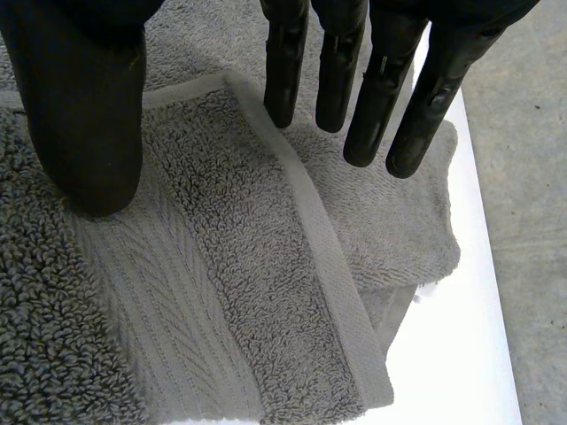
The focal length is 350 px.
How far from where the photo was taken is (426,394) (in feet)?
1.114

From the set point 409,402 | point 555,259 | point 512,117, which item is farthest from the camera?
point 512,117

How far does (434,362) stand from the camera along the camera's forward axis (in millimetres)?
360

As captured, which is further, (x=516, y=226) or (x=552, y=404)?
(x=516, y=226)

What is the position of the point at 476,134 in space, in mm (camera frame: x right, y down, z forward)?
(335, -129, 594)

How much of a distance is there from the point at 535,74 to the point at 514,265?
309mm

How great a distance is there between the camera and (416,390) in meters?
0.332

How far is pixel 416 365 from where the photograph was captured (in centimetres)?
34.2

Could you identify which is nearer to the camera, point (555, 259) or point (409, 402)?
point (409, 402)

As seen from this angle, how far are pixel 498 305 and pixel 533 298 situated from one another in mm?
45

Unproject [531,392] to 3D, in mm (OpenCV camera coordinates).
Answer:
(328, 240, 452)

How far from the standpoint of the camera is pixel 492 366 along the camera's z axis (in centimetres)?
43.3

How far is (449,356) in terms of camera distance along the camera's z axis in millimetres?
380

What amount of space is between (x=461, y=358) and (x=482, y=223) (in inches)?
8.77

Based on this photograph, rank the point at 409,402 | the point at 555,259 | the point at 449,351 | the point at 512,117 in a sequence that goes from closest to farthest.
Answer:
1. the point at 409,402
2. the point at 449,351
3. the point at 555,259
4. the point at 512,117

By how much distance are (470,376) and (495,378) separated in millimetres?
63

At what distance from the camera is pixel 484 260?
0.494 meters

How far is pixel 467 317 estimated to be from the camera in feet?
1.382

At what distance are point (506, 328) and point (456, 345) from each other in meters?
0.155

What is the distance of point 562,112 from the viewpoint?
0.513 metres

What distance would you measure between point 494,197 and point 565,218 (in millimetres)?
95

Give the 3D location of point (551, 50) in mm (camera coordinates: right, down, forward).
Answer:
(429, -251, 547)

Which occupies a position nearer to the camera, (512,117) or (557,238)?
(557,238)
